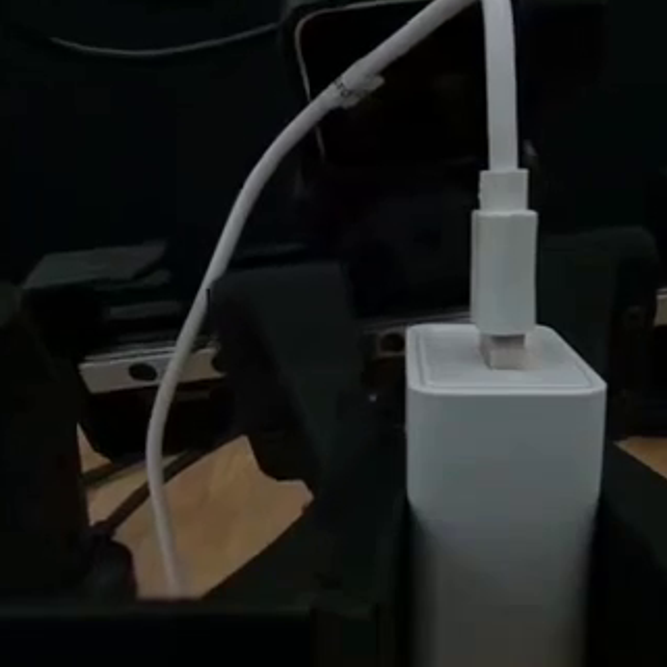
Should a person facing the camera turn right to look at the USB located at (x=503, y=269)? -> no
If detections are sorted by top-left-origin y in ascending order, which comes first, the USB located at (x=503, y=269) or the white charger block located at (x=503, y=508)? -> the USB
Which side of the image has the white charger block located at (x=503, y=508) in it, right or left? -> right
